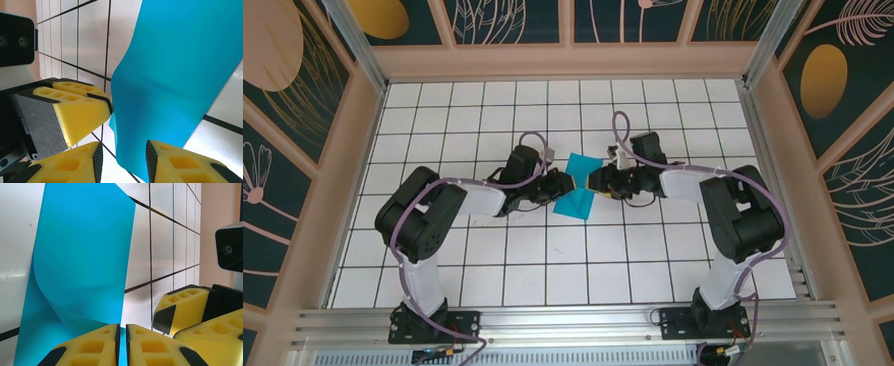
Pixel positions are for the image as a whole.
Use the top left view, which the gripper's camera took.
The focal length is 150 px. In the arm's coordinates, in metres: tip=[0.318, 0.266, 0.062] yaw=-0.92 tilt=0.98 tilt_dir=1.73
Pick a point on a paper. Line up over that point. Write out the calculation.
Paper: pixel (178, 76)
Spot straight below the gripper: (173, 131)
Offset right in the picture ≈ 0.005 m
Offset up in the picture ≈ 0.045 m
Picture right, in the arm's axes = (cos(yaw), sin(yaw)) = (cos(-0.92), sin(-0.92)) = (0.606, -0.796)
Picture up, in the arm's axes = (-sin(yaw), cos(yaw)) = (0.796, 0.606)
Move = offset right × picture right + offset up × picture up = 0.005 × (0.606, -0.796) + 0.045 × (0.796, 0.606) = (0.039, 0.023) m
New position = tip + move = (0.318, 0.266) + (0.039, 0.023) = (0.357, 0.289) m
Length of the move = √(0.039² + 0.023²) = 0.045 m
Lined up to begin with (within 0.02 m)? 0.045 ≥ 0.02, so no
